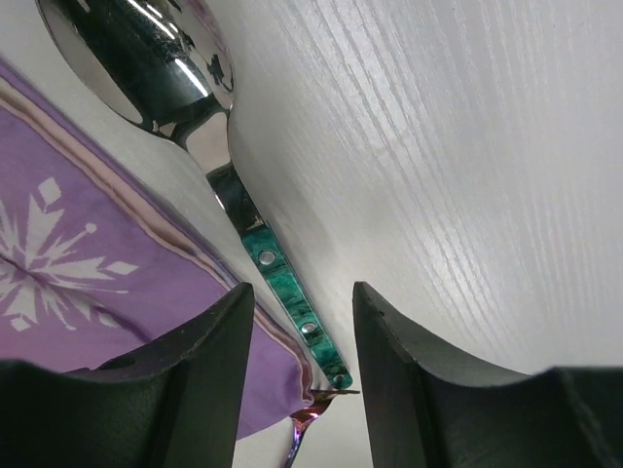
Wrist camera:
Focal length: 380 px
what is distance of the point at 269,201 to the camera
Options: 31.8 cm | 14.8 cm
14.8 cm
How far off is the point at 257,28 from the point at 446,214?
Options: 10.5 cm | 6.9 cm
10.5 cm
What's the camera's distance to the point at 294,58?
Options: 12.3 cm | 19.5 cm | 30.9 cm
12.3 cm
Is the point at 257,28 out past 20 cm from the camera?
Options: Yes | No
No
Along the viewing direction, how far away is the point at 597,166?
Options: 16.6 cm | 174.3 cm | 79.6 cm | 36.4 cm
16.6 cm
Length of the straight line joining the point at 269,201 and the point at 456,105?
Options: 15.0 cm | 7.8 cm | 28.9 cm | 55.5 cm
7.8 cm
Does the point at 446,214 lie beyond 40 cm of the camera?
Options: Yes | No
No
